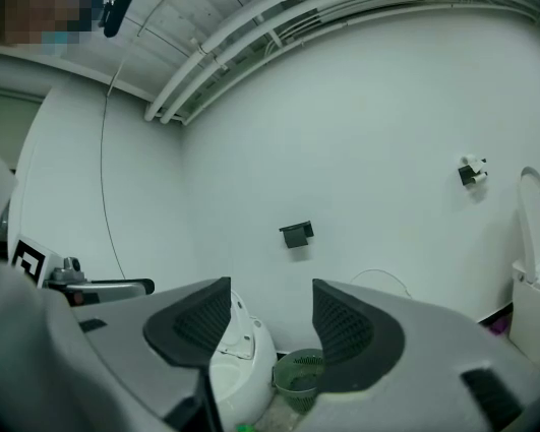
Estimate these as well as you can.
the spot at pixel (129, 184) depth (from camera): 40.6 in.
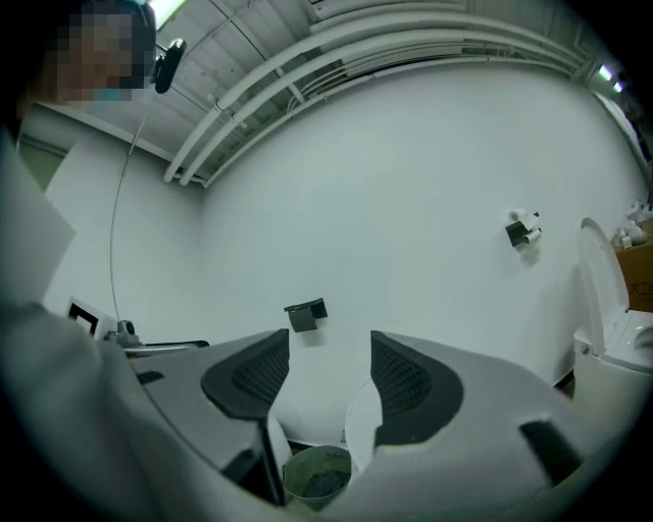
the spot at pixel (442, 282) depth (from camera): 22.6 in.
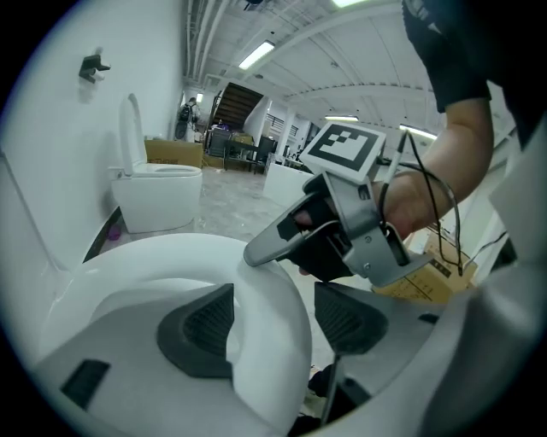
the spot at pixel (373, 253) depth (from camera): 4.0 in.
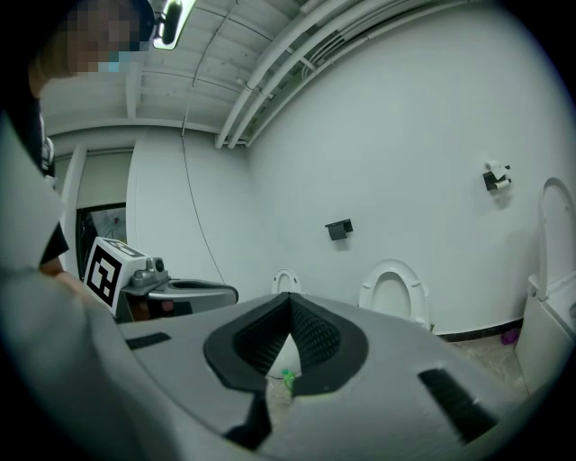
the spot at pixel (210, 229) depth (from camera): 54.7 in.
